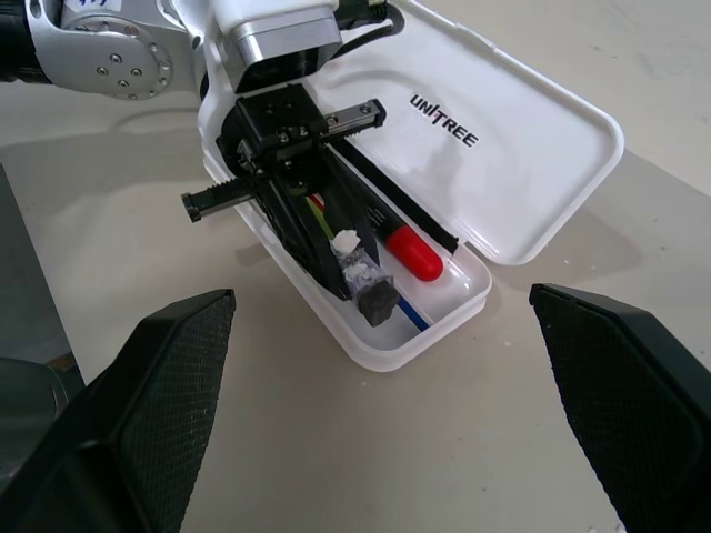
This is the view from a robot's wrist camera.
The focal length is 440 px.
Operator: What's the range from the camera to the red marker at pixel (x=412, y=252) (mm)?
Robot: 240 mm.
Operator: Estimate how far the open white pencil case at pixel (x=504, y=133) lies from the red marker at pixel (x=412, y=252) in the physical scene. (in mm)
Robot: 91 mm.
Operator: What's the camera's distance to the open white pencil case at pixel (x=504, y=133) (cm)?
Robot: 25.6 cm.
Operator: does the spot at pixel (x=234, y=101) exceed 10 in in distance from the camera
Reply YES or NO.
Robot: NO.
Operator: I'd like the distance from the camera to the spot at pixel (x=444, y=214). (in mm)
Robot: 266 mm.
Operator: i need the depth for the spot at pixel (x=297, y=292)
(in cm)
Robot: 24.5 cm.
